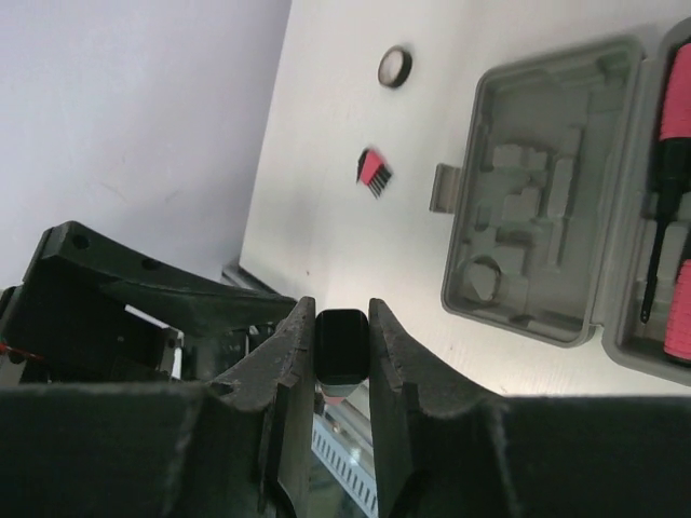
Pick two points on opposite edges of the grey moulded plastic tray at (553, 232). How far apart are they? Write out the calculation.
Actual size: about 20.5 cm
Edges: (560, 52), (560, 345)
Apparent size = 345 - 52 = 293 px
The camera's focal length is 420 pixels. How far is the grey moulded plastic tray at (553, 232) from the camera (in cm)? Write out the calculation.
Distance from the camera = focal length * actual size / apparent size = 420 * 20.5 / 293 = 29.4 cm
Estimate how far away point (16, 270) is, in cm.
63.5
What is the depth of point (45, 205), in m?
0.636
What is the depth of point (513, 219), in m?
0.317
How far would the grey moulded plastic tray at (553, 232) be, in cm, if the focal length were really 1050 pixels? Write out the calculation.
Distance from the camera = focal length * actual size / apparent size = 1050 * 20.5 / 293 = 73.5 cm
